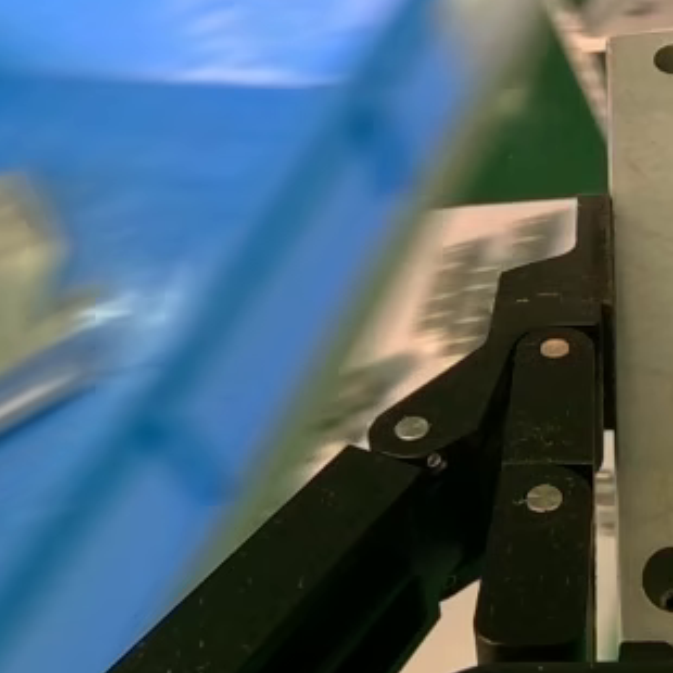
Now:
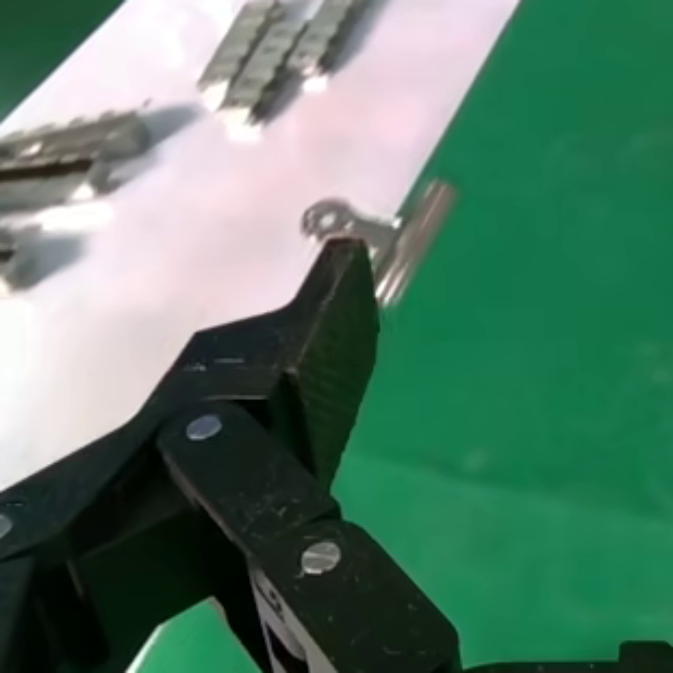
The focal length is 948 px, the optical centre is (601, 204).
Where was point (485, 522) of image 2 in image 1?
out of view
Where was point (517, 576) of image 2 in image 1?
out of view
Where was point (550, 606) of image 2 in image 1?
out of view
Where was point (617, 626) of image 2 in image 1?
out of view
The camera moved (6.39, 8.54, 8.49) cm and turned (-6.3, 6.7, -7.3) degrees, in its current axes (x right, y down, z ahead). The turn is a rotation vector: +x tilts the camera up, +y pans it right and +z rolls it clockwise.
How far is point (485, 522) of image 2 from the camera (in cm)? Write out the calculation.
Same point in image 1: out of view, so can't triangulate
Depth ≈ 34.6 cm
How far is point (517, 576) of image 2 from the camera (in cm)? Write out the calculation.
Same point in image 1: out of view, so can't triangulate
Depth ≈ 33.0 cm
